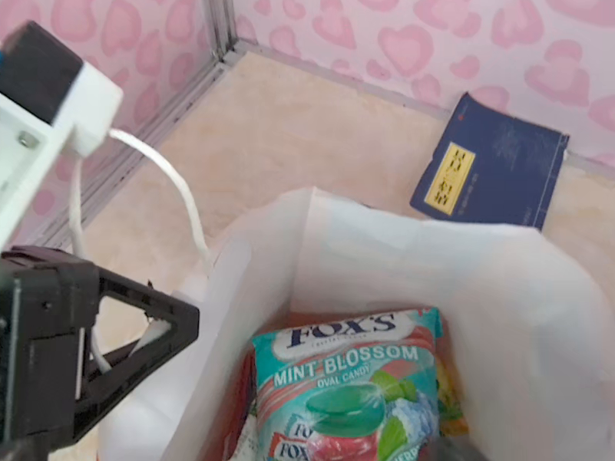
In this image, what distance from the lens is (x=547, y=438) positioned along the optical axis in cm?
26.6

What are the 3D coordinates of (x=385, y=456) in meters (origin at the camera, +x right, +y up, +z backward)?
(0.039, -0.113, -0.303)

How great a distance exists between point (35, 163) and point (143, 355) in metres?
0.09

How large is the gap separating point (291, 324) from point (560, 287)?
172 millimetres

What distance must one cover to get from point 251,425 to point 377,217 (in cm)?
15.5

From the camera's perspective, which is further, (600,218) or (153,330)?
(600,218)

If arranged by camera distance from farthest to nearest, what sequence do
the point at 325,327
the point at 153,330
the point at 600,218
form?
the point at 600,218
the point at 325,327
the point at 153,330

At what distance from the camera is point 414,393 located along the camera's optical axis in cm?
32.0

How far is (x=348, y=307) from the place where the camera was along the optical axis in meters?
0.36

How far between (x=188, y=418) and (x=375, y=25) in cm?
54.8

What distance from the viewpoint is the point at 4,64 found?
0.546 feet

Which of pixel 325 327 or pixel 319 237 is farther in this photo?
pixel 325 327

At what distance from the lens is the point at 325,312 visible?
1.196ft

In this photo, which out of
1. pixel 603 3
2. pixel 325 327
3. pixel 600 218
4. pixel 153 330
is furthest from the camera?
pixel 600 218

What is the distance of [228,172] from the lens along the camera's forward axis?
0.64 metres

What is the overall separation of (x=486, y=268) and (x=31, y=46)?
0.24 metres

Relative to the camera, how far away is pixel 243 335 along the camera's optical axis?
1.071 feet

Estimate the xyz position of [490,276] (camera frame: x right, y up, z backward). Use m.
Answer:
(0.094, -0.021, -0.296)

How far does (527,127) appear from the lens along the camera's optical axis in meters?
0.66

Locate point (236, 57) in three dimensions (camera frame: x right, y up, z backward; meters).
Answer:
(-0.115, 0.255, -0.786)

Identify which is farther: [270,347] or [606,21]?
[606,21]

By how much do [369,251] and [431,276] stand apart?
40 millimetres

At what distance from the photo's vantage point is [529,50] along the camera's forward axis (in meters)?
0.60
